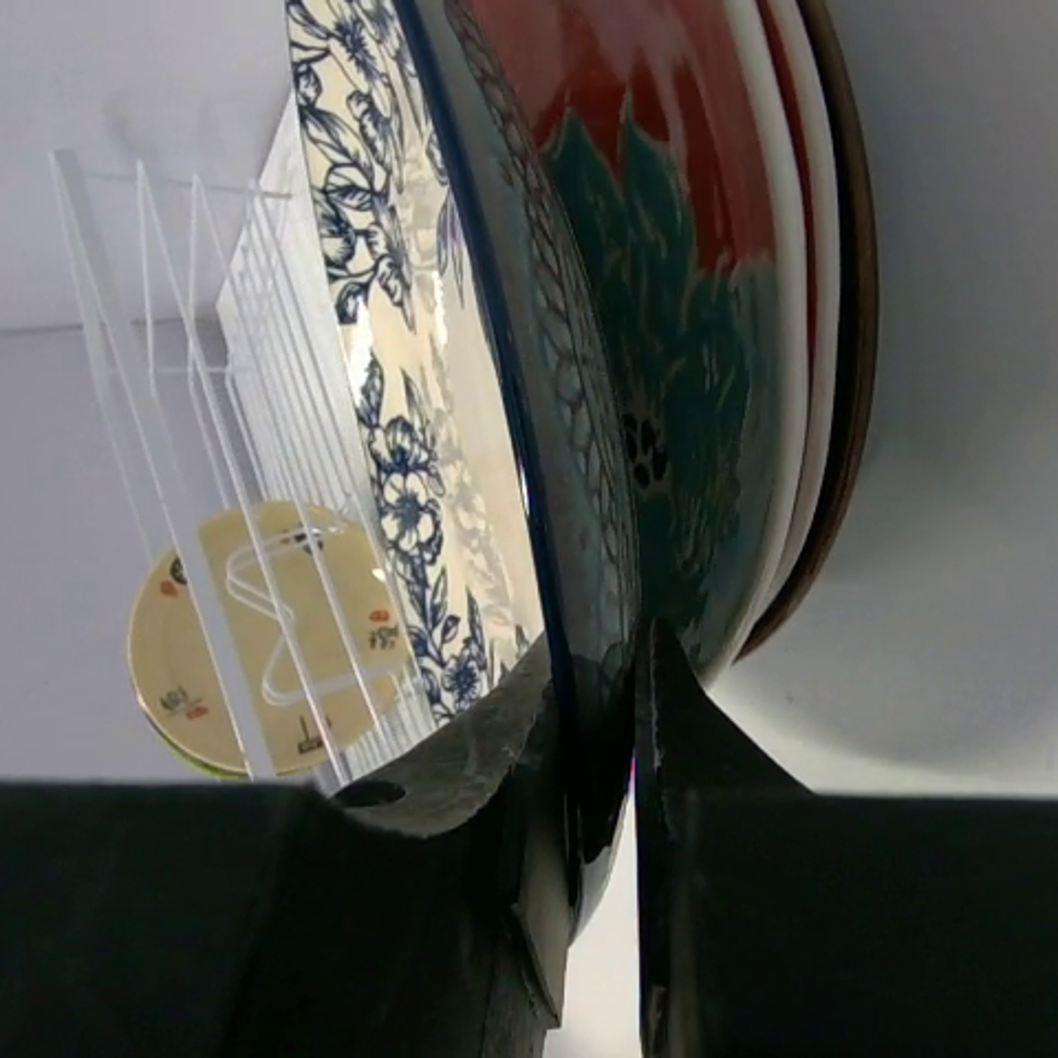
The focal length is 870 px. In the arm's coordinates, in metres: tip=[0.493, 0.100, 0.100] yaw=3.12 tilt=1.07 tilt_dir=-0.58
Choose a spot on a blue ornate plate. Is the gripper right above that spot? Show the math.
Blue ornate plate: pixel (428, 252)
Where the gripper would land: (741, 593)
Gap right in the picture ≈ -0.113 m
Gap up in the picture ≈ 0.055 m
Picture right, in the arm's axes = (cos(yaw), sin(yaw)) = (cos(3.12), sin(3.12)) = (-1.000, 0.022)
Picture up, in the arm's axes = (-sin(yaw), cos(yaw)) = (-0.022, -1.000)
Move = gap right · picture right + gap up · picture up = -0.113 · (-1.000, 0.022) + 0.055 · (-0.022, -1.000) = (0.112, -0.057) m
Goal = tip + move = (0.493, 0.100) + (0.112, -0.057) = (0.605, 0.043) m
Length of the move = √(0.112² + (-0.057)²) = 0.126 m
Lined up (within 0.02 m)? 0.126 ≥ 0.02, so no
